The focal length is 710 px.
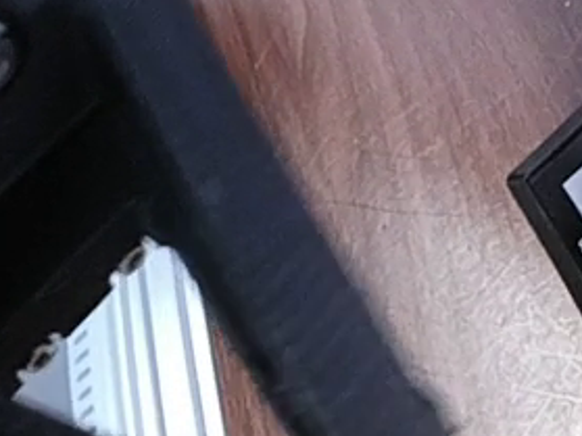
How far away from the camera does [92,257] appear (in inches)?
3.70

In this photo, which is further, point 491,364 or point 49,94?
point 491,364

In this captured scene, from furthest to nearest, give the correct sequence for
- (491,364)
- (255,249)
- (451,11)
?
(451,11) → (491,364) → (255,249)

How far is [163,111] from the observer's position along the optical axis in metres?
0.059

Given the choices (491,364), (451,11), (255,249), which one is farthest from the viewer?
(451,11)

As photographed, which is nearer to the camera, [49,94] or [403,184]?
[49,94]

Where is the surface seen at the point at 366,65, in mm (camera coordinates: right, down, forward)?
(28, -56, 255)

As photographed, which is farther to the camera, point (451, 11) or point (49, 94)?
point (451, 11)

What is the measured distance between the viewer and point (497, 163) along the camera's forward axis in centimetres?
20.3

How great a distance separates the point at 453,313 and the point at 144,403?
0.566 ft

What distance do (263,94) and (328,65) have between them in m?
0.040

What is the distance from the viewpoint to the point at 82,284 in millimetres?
96

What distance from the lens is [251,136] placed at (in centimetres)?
6.0

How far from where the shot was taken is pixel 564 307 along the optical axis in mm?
177

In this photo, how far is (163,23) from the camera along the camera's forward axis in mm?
61

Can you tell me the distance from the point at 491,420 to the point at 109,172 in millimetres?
137

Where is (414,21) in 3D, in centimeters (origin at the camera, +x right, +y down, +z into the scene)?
(4.4, -6.9, 24.1)

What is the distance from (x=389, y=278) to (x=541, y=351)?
6.1 cm

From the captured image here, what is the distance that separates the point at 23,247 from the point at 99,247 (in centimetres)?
1.0

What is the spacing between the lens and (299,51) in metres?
0.288

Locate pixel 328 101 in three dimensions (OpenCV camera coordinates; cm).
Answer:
(1.4, -4.4, 26.7)

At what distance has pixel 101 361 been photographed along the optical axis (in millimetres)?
357
